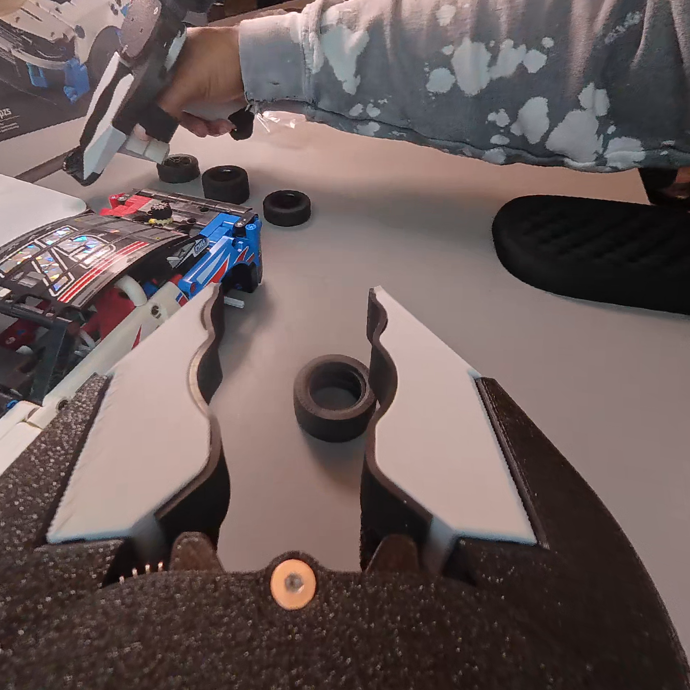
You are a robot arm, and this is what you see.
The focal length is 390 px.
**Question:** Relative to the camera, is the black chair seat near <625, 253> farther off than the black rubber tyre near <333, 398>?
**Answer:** yes

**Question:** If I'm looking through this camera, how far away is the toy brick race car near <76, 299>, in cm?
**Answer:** 16.3 cm

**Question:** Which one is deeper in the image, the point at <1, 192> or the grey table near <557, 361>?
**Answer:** the point at <1, 192>

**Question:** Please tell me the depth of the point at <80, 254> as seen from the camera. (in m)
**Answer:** 0.183 m

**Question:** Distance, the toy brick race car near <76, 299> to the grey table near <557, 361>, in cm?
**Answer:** 26.8 cm

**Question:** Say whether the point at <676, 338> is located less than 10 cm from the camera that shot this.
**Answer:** no

